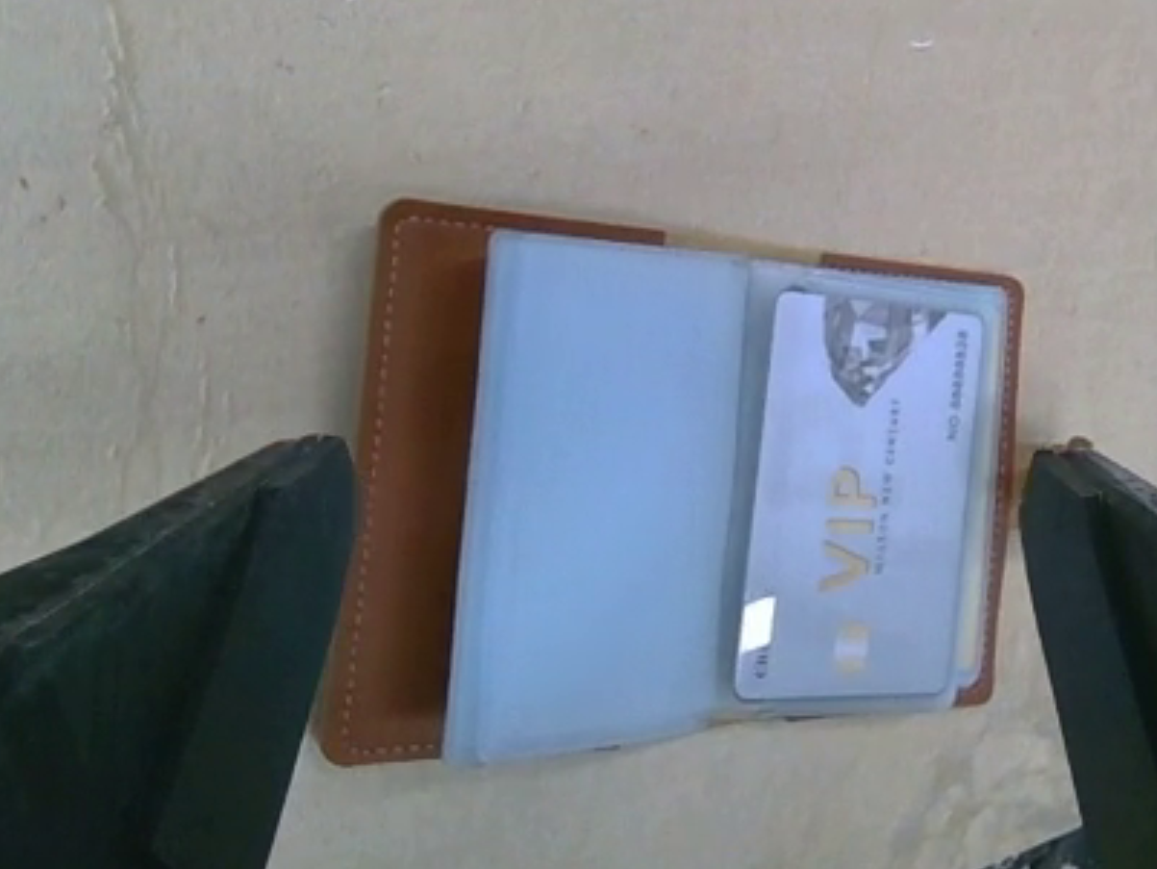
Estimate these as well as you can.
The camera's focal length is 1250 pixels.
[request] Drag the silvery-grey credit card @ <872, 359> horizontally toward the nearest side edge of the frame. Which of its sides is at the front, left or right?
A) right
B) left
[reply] A) right
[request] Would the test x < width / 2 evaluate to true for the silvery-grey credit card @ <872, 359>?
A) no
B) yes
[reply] A) no
